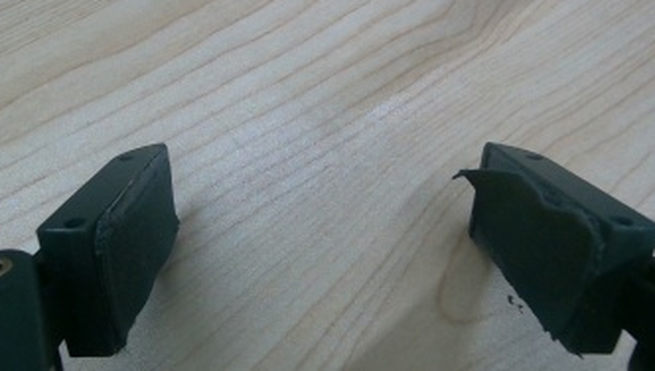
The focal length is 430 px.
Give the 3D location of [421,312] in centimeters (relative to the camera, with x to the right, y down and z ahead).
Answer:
(2.2, 3.0, 10.2)

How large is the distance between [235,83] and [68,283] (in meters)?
0.077

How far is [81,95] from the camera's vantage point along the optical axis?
0.388 feet

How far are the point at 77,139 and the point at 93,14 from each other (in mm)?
46

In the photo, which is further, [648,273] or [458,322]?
[458,322]

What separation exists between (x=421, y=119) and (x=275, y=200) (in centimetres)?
4.8

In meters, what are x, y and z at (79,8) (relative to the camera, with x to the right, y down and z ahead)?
(-0.080, -0.057, 0.131)

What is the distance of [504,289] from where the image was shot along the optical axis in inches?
4.18

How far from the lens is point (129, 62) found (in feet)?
0.407

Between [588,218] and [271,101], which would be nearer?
[588,218]

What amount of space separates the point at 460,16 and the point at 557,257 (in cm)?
9.3

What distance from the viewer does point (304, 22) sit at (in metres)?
0.135

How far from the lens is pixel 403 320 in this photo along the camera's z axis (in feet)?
0.332

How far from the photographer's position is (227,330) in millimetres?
97

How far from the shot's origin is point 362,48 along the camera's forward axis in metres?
0.132

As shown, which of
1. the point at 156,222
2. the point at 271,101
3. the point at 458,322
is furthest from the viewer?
the point at 271,101

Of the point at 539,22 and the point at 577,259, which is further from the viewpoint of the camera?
the point at 539,22

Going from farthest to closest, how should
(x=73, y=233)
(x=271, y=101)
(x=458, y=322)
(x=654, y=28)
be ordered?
1. (x=654, y=28)
2. (x=271, y=101)
3. (x=458, y=322)
4. (x=73, y=233)

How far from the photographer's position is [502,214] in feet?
0.287

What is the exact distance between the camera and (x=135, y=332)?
0.095 metres

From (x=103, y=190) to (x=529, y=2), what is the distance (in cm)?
14.1

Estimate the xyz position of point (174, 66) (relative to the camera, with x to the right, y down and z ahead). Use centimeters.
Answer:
(-4.6, -3.6, 12.5)

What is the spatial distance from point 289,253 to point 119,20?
0.092m
